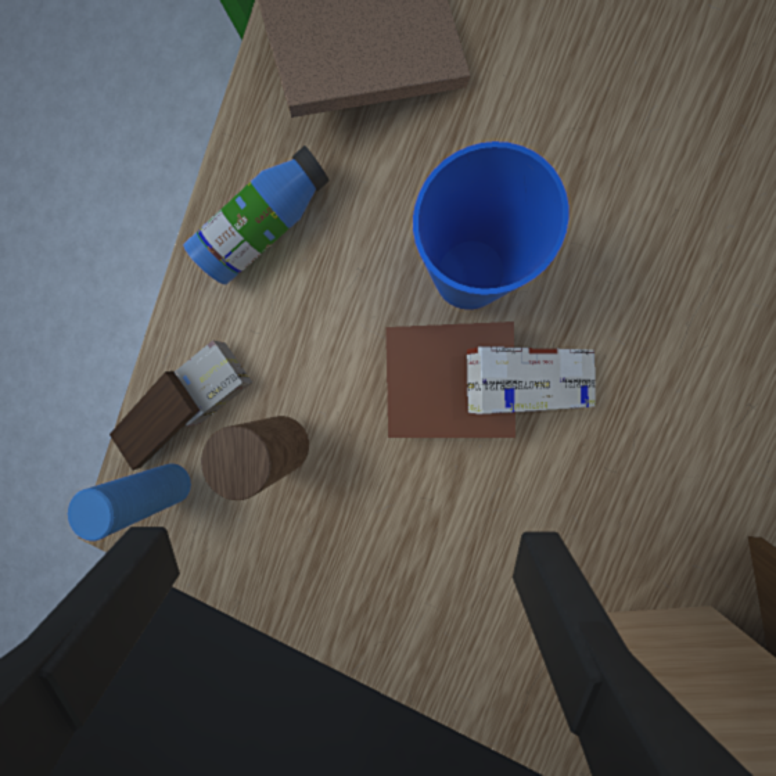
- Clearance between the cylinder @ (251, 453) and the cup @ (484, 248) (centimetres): 15.5 cm
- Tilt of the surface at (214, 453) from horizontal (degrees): 0°
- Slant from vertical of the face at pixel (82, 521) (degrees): 90°
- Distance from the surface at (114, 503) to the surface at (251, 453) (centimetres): 11.0 cm
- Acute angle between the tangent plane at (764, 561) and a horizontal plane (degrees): 75°
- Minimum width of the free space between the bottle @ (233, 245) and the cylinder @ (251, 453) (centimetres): 12.1 cm
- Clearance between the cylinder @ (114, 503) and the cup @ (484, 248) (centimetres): 27.1 cm
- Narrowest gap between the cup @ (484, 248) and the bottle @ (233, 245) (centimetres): 10.5 cm
